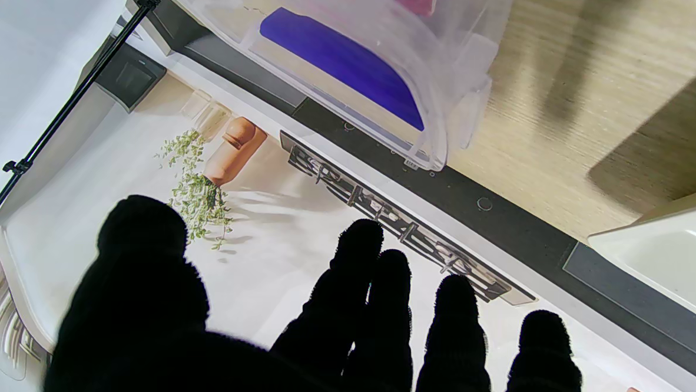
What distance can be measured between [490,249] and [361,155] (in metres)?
0.274

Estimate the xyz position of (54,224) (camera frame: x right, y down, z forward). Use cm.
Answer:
(-75.6, 7.4, 81.5)

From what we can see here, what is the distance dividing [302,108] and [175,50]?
1.754 ft

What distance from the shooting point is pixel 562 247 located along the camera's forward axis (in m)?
0.456

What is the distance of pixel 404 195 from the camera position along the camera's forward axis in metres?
0.544

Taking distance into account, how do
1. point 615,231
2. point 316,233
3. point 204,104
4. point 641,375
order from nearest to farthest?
point 615,231 → point 641,375 → point 316,233 → point 204,104

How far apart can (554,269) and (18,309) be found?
111.9cm

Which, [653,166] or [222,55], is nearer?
[653,166]

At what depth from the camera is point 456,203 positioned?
1.690ft

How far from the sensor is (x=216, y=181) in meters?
0.707

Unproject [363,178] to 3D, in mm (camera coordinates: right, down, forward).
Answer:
(28, -31, 570)

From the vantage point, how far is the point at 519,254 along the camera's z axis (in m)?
0.464

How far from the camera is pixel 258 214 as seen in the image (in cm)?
63.9

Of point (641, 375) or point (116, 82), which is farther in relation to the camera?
point (116, 82)

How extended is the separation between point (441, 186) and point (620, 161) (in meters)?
0.349

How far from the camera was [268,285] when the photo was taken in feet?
1.887

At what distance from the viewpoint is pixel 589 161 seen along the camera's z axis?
206 millimetres

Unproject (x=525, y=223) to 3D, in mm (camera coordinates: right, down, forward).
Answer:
(263, 41, 479)

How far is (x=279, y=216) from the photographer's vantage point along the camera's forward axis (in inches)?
24.49

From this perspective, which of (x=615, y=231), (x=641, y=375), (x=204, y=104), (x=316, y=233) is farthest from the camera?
(x=204, y=104)

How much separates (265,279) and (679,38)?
1.901 ft

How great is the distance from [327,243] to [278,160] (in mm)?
221
